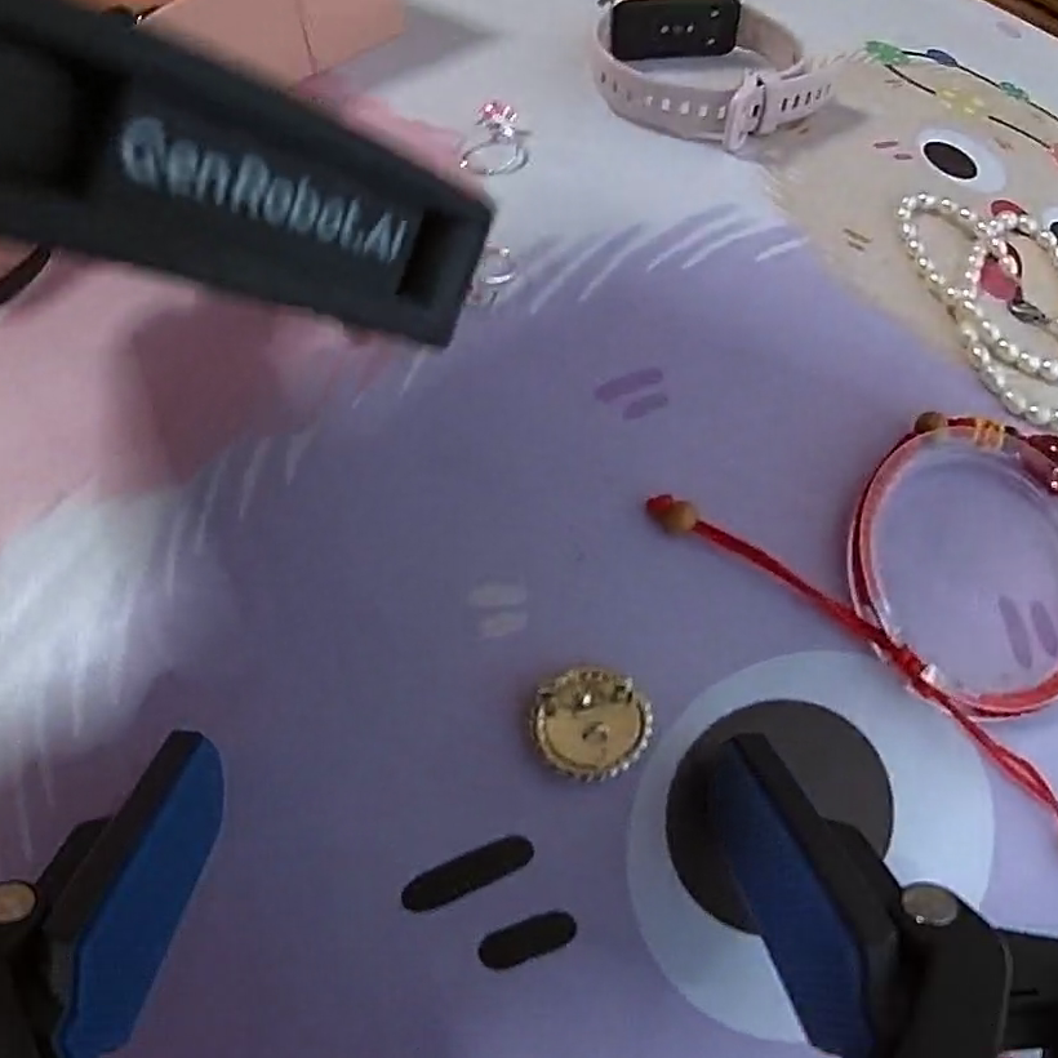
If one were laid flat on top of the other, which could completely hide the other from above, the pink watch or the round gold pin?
the pink watch
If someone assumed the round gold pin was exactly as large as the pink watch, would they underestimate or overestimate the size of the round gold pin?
overestimate
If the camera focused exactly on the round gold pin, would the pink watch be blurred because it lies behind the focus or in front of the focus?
behind the focus
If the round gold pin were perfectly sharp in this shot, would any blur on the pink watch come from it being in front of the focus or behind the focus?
behind the focus
